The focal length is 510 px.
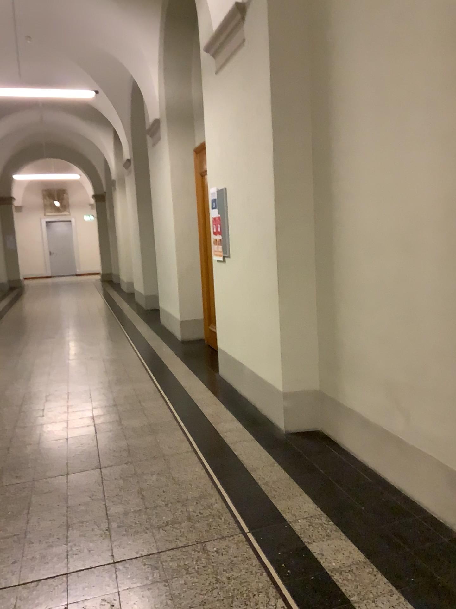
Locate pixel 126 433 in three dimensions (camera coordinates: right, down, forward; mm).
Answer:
(-746, 996, 3742)

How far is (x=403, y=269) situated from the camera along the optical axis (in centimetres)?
256

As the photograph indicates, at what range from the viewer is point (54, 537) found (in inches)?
97.2

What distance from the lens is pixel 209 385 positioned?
16.0 ft

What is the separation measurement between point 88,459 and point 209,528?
118cm

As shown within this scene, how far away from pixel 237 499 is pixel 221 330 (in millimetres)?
2380

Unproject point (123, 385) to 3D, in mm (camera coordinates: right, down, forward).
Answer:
(-1010, 853, 4949)

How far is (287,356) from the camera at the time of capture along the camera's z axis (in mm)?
3594

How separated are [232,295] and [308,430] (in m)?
1.42

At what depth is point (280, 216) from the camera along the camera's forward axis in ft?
11.4

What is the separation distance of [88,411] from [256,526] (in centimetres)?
221

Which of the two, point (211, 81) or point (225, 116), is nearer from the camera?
point (225, 116)

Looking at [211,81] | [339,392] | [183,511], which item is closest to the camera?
[183,511]

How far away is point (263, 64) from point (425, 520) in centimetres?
285

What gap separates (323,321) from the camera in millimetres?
3527

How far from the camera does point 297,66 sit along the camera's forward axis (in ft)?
10.8

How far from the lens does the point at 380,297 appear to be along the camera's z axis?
2791 millimetres

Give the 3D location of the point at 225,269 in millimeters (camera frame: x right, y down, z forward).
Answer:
(-12, -266, 4664)

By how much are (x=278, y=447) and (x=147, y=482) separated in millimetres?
903

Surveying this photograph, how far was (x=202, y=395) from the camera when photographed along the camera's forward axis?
15.0 ft

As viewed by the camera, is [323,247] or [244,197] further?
[244,197]

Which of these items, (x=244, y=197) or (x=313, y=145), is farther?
(x=244, y=197)

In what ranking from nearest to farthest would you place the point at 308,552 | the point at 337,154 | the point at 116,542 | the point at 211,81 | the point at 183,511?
the point at 308,552, the point at 116,542, the point at 183,511, the point at 337,154, the point at 211,81
